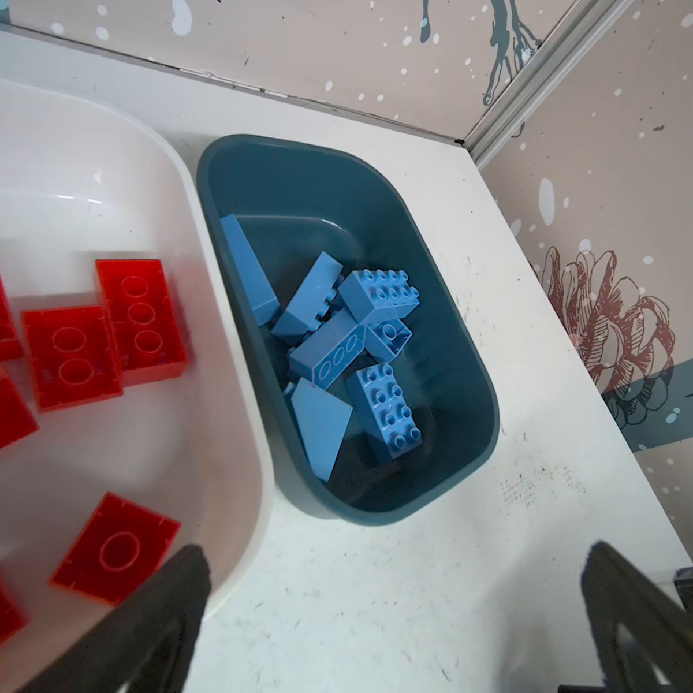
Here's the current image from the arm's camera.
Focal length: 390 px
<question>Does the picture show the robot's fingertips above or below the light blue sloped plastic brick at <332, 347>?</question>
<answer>below</answer>
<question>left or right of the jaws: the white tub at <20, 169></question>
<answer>left</answer>
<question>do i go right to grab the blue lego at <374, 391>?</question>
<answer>no</answer>
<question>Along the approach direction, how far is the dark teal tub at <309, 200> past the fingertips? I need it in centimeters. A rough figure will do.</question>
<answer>approximately 28 cm</answer>
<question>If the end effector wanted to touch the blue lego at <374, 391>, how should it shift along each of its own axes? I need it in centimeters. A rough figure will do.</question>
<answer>left 1 cm; down 7 cm; forward 17 cm</answer>
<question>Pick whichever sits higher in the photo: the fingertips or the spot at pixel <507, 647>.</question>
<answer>the fingertips</answer>
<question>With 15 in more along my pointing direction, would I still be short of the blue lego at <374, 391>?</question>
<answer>no</answer>
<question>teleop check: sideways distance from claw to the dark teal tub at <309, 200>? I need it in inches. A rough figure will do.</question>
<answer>left 3 in</answer>
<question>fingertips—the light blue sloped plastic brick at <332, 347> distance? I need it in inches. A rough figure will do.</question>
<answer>approximately 7 in</answer>
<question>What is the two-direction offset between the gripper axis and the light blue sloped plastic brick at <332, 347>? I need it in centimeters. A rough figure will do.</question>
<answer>left 4 cm; down 3 cm</answer>
